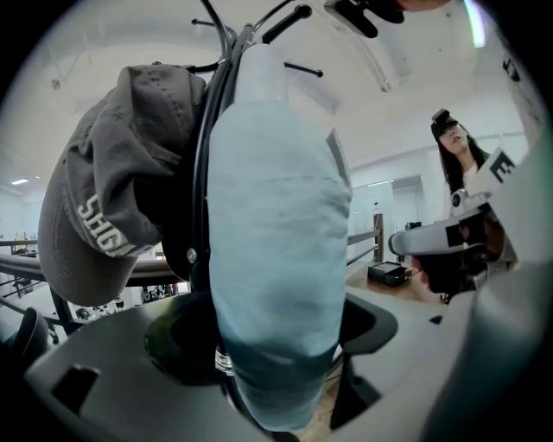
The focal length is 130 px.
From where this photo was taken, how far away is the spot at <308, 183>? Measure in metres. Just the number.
0.048
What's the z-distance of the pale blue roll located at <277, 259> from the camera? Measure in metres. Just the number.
0.048
